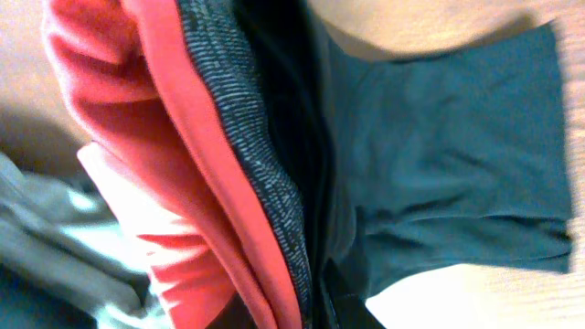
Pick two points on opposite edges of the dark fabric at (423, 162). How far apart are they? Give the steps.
Physical span ~ 20.6 cm
Edge pixels: (338, 167), (564, 156)
Span in the image = sqrt((564 - 338)**2 + (167 - 156)**2) = 226 px
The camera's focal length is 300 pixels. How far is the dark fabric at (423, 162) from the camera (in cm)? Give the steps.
Distance = focal length * physical span / span in the image = 300 * 20.6 / 226 = 27.3 cm
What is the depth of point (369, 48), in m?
0.26
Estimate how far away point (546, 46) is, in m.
0.26
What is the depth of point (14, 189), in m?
0.22
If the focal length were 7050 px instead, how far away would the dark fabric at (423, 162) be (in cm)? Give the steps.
Distance = focal length * physical span / span in the image = 7050 * 20.6 / 226 = 642.6 cm
